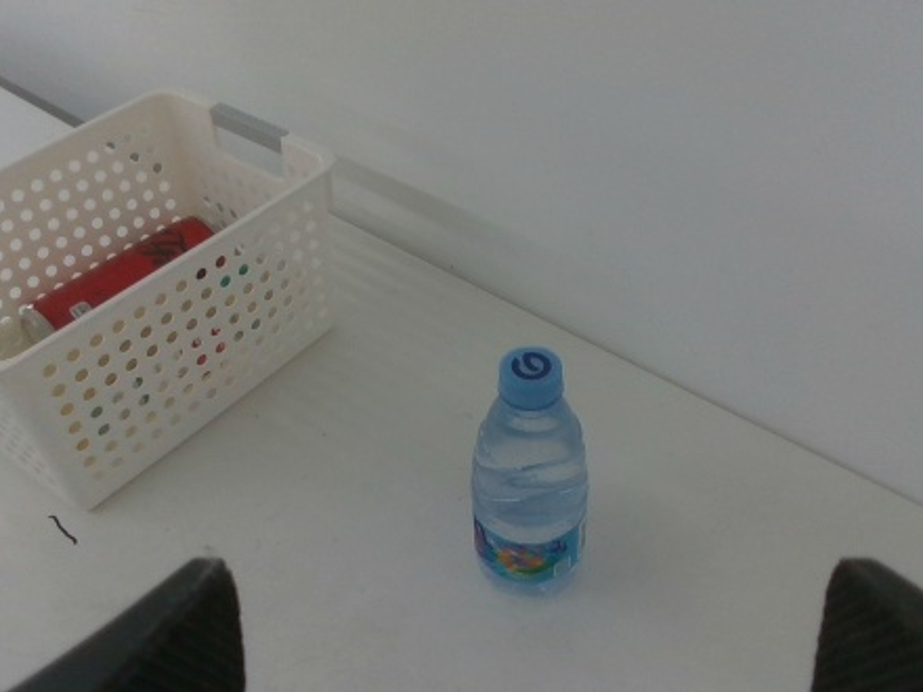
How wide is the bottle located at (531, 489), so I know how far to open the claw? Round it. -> 6 cm
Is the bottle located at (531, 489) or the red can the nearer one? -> The bottle
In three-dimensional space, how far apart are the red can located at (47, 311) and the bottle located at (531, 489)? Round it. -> 40 cm
